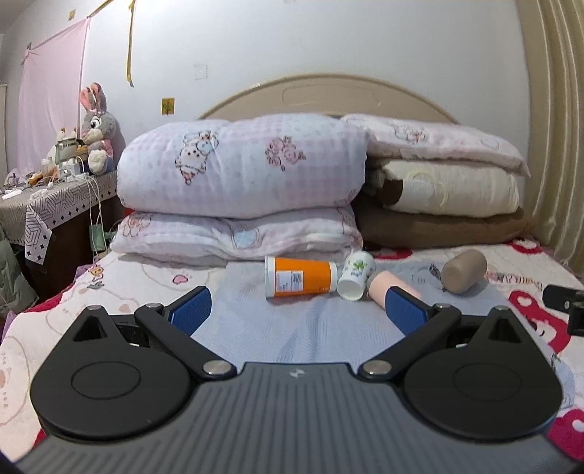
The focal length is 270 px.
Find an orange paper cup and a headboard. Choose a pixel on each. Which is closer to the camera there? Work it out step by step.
Orange paper cup: at (288, 277), depth ≈ 50.0 cm
Headboard: at (331, 94), depth ≈ 103.7 cm
Compare the depths: 50.0 < 103.7
Closer: orange paper cup
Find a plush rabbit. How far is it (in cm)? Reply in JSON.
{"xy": [98, 130], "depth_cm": 105.3}
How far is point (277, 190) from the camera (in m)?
0.604
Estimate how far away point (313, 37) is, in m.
1.005
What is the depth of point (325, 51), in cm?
102.4
